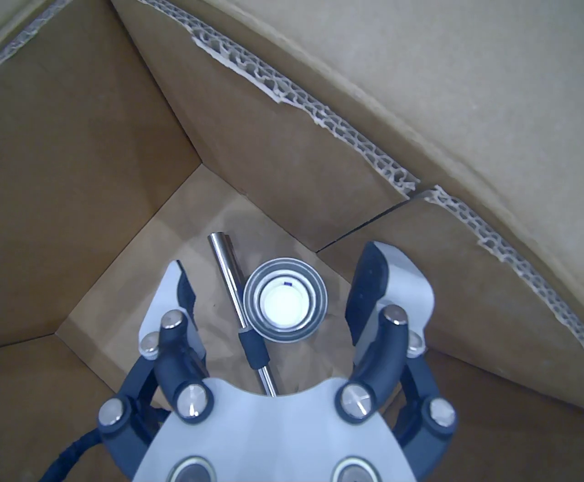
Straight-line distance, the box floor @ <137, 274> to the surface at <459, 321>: 0.244 m.
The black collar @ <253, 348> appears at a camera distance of 0.176 m.
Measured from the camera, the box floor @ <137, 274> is 0.200 m away.
